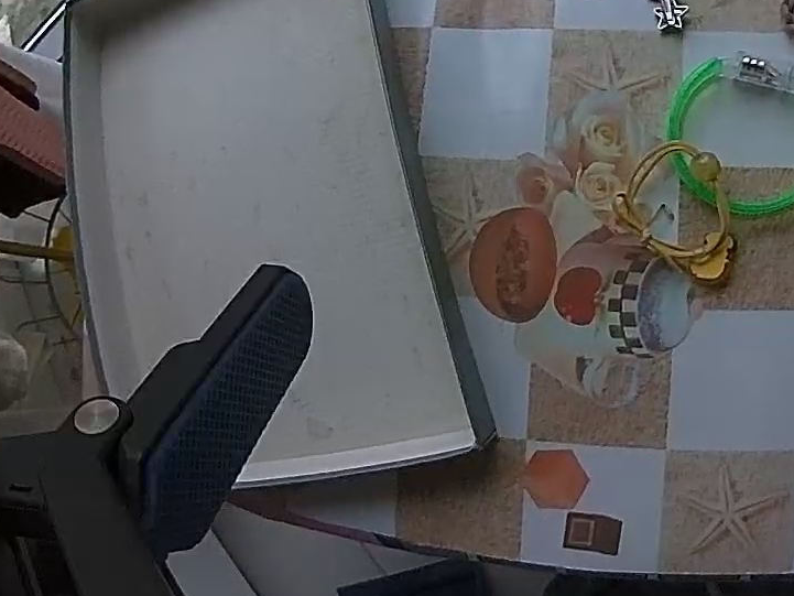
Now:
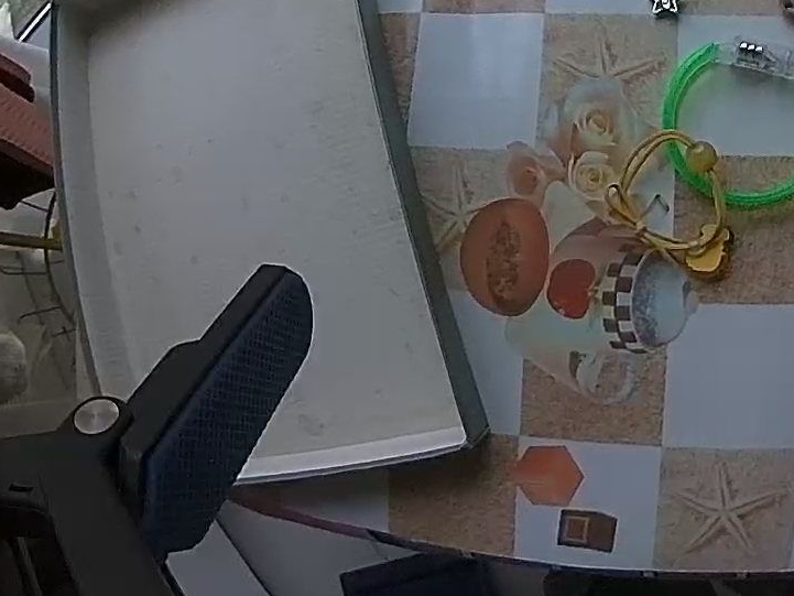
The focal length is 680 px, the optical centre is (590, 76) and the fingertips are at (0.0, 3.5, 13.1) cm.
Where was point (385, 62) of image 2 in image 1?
[397, 74]
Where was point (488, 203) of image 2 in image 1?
[498, 212]
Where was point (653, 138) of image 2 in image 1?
[658, 149]
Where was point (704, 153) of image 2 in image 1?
[708, 163]
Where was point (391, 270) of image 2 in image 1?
[402, 276]
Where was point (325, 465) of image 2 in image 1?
[333, 468]
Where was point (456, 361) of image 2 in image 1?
[465, 366]
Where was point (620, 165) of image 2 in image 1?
[626, 175]
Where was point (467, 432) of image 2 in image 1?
[476, 435]
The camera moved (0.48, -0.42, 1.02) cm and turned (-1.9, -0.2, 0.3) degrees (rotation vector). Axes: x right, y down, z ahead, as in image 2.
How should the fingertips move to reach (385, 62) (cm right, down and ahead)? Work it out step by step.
Same point in image 1: (397, 74)
Lens distortion: too large to triangulate
Depth ≈ 31.8 cm
Right of the camera ≈ -9.9 cm
Down from the camera ≈ -0.7 cm
From the fingertips = (right, down, depth) - fingertips = (-9.9, -0.7, 31.8) - (0.0, 3.5, 13.1) = (-9.9, -4.2, 18.7) cm
Would closing now pinch that exact spot? no
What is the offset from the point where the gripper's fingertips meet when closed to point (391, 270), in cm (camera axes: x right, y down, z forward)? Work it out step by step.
Same point in image 1: (402, 276)
Lens distortion: too large to triangulate
Depth ≈ 30.0 cm
Right of the camera ≈ -9.3 cm
Down from the camera ≈ 9.1 cm
From the fingertips = (right, down, depth) - fingertips = (-9.3, 9.1, 30.0) - (0.0, 3.5, 13.1) = (-9.3, 5.6, 16.9) cm
Would closing now pinch that exact spot? no
